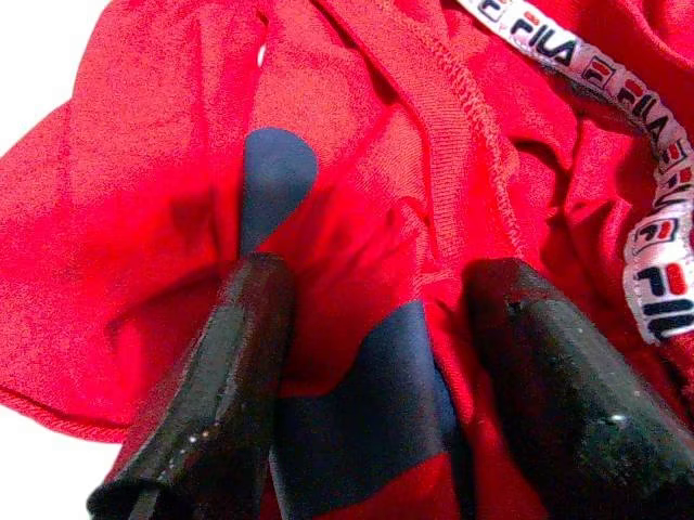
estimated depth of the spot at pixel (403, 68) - 10.6 centimeters
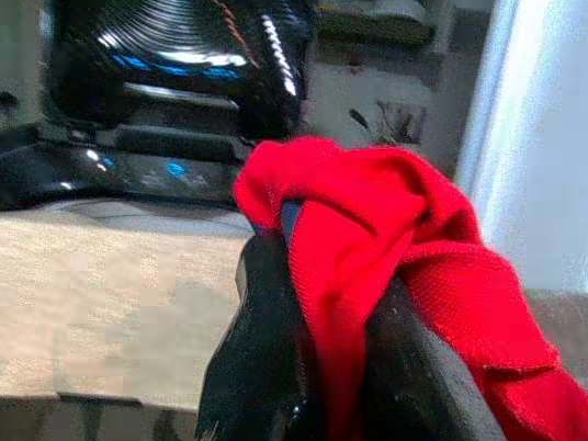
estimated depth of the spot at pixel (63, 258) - 43.8 centimeters
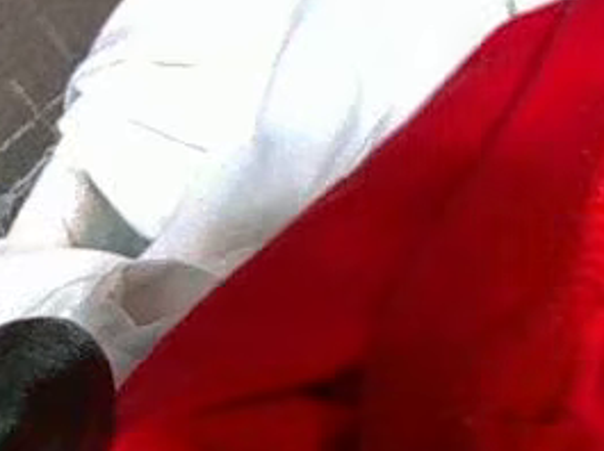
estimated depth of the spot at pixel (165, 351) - 10.1 centimeters
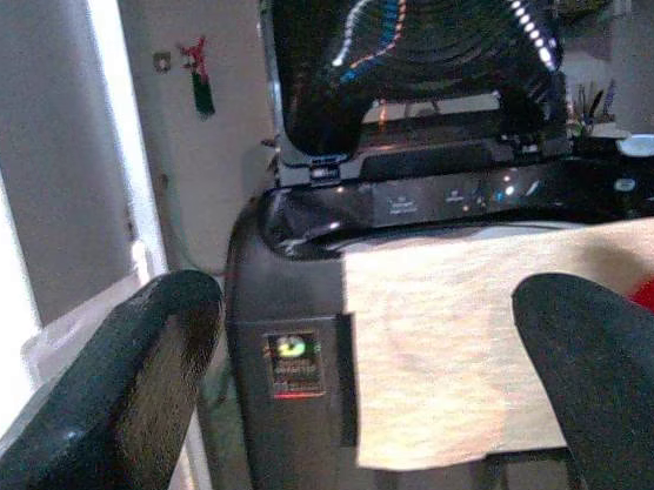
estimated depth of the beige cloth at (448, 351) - 41.0 centimeters
